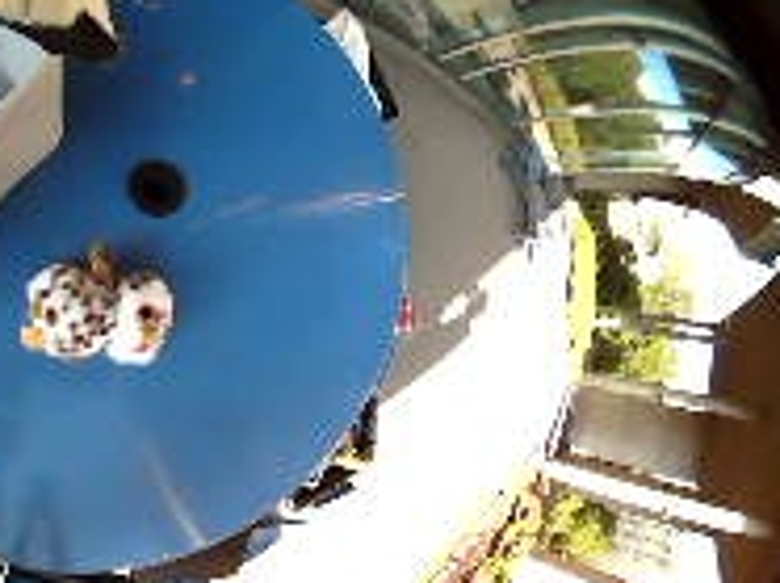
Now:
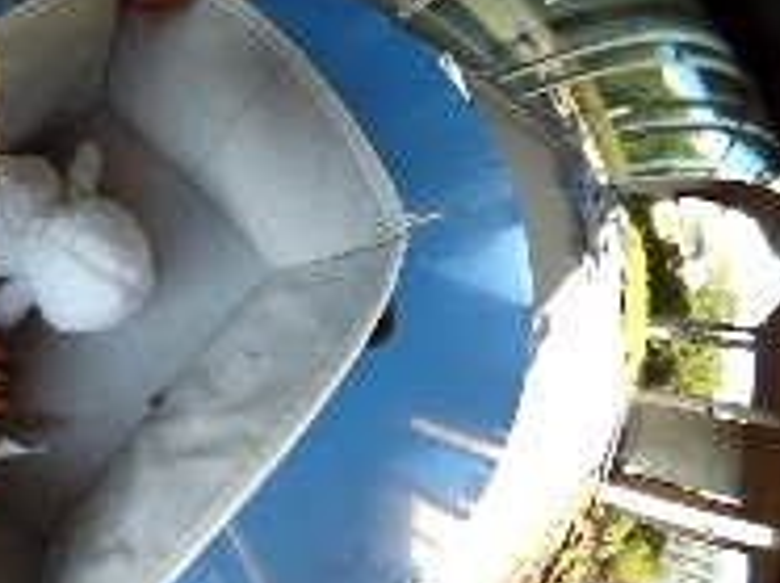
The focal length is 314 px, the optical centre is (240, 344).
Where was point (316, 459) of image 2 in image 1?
hidden
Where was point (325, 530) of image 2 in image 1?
[124, 403]
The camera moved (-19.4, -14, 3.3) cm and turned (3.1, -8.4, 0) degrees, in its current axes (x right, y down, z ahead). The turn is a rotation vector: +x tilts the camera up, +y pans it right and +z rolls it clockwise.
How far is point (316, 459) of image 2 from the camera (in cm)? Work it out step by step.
Same point in image 1: hidden, so can't triangulate
Depth ~ 33.5 cm
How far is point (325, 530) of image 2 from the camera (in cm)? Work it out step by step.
Same point in image 1: (124, 403)
Lens distortion: too large to triangulate
Depth ~ 35.3 cm
